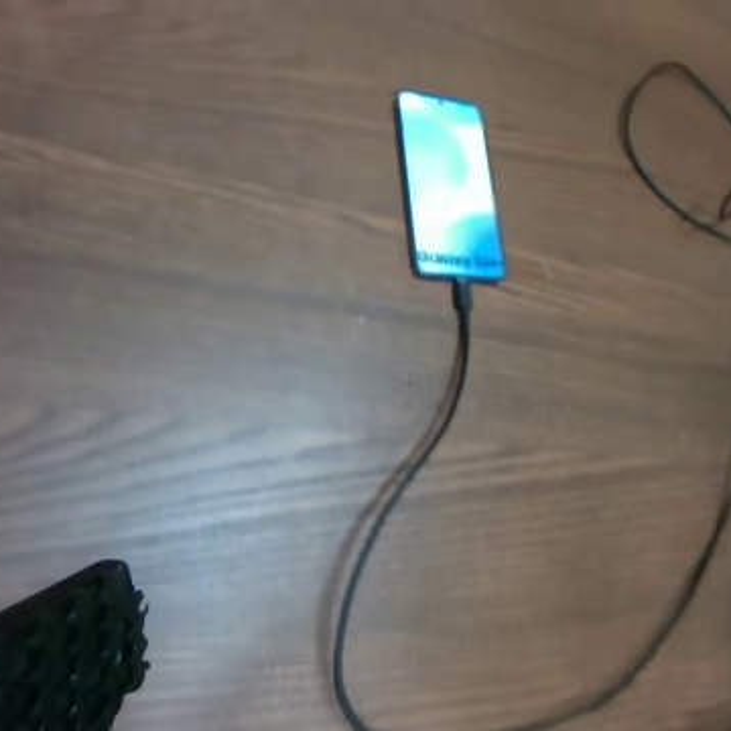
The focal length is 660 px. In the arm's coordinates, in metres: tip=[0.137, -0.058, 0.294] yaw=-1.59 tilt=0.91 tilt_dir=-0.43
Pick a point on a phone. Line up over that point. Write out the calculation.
Phone: at (453, 230)
Where the gripper would land: (190, 600)
Offset right in the image ≈ 0.147 m
Offset up in the image ≈ 0.264 m
Image right, in the arm's axes = (cos(yaw), sin(yaw)) = (cos(-1.59), sin(-1.59)) = (-0.019, -1.000)
Image up, in the arm's axes = (-sin(yaw), cos(yaw)) = (1.000, -0.019)
Move = offset right × image right + offset up × image up = 0.147 × (-0.019, -1.000) + 0.264 × (1.000, -0.019) = (0.261, -0.152) m
New position = tip + move = (0.137, -0.058) + (0.261, -0.152) = (0.398, -0.210) m
Length of the move = √(0.261² + (-0.152)²) = 0.302 m
Lined up to begin with (within 0.02 m)? 0.302 ≥ 0.02, so no
